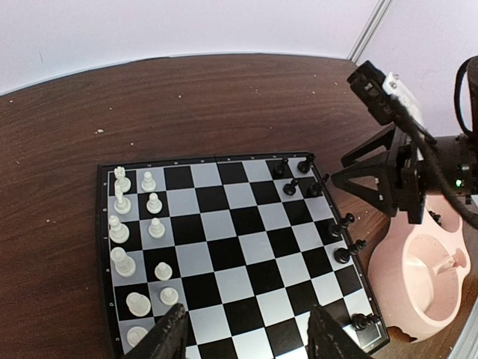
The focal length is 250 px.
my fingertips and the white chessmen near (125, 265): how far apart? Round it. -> 5 in.
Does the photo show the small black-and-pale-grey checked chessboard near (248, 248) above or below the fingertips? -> Above.
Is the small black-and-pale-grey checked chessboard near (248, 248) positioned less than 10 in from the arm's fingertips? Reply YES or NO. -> YES.
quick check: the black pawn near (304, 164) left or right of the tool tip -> Right.
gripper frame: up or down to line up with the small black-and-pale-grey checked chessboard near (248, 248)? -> Down.
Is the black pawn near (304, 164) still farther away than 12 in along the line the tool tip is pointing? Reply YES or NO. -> NO.
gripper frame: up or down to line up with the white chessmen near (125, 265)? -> Down.
